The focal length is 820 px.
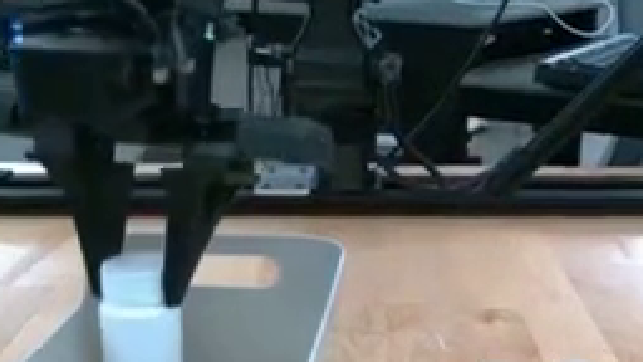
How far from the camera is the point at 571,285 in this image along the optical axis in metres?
0.601

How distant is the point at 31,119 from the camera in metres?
0.380

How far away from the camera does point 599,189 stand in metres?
0.774

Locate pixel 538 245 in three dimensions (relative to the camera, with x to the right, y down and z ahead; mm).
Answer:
(188, 55, 681)

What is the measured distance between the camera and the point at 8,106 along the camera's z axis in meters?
0.428

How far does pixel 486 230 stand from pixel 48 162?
0.418 m

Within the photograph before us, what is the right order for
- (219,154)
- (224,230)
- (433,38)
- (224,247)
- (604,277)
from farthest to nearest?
(433,38) → (224,230) → (604,277) → (224,247) → (219,154)

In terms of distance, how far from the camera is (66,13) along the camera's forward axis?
378 millimetres

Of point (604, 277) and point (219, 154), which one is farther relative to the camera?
point (604, 277)

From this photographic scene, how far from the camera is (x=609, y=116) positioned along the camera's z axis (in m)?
1.001

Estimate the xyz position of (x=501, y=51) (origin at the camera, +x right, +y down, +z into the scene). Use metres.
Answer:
(0.270, -0.192, 1.203)

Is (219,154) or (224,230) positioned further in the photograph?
(224,230)

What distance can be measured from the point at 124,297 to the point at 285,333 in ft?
0.323

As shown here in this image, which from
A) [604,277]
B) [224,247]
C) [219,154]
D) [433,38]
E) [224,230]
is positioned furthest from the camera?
[433,38]

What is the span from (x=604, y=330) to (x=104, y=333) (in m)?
0.315

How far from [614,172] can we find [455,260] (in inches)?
11.03

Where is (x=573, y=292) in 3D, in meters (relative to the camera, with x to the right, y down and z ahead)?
(0.190, 0.084, 0.586)

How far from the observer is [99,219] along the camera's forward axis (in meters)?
0.433

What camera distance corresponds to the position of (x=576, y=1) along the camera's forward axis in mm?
1369

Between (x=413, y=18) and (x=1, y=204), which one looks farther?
(x=413, y=18)

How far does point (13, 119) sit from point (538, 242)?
0.434 m

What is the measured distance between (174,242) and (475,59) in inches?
32.25

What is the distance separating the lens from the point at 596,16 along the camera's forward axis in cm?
135.5
